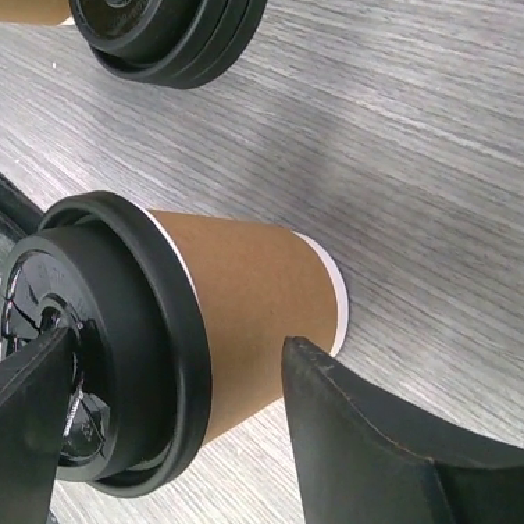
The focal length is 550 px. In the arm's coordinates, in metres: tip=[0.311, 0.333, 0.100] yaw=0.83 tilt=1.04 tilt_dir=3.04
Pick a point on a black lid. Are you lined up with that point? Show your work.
Black lid: pixel (102, 271)
Spot straight below the gripper: (175, 349)
Gap right in the image ≈ -0.006 m
Gap up in the image ≈ 0.023 m
Image right, in the arm's axes = (cos(yaw), sin(yaw)) = (cos(0.83), sin(0.83)) = (0.675, 0.738)
Image up, in the arm's axes = (-sin(yaw), cos(yaw)) = (-0.738, 0.675)
Move = gap right * image right + gap up * image up = -0.006 * (0.675, 0.738) + 0.023 * (-0.738, 0.675) = (-0.021, 0.011) m
Goal = tip + move = (0.311, 0.333) + (-0.021, 0.011) = (0.290, 0.344) m
Distance to move = sqrt((-0.021)^2 + 0.011^2) = 0.024 m
Lined up (within 0.02 m)? 0.024 >= 0.02, so no
